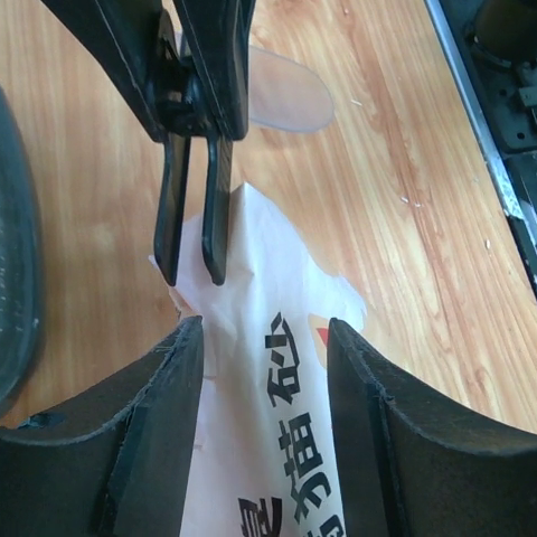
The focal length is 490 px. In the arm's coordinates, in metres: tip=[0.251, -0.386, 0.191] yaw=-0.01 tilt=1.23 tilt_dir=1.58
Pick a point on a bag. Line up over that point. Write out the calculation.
Bag: at (272, 358)
Spot straight below the gripper: (264, 329)
Gap right in the picture ≈ 0.002 m
Gap up in the picture ≈ -0.009 m
Picture right, in the arm's axes = (cos(yaw), sin(yaw)) = (cos(-0.01), sin(-0.01)) = (1.000, -0.010)
Picture up, in the arm's axes = (-sin(yaw), cos(yaw)) = (0.010, 1.000)
Move = gap right × picture right + gap up × picture up = 0.002 × (1.000, -0.010) + (-0.009) × (0.010, 1.000) = (0.002, -0.009) m
Target = tip + move = (0.251, -0.386) + (0.002, -0.009) = (0.253, -0.395) m
Length of the move = √(0.002² + (-0.009)²) = 0.009 m
Lined up before moving (within 0.02 m)? 0.009 < 0.02, so yes
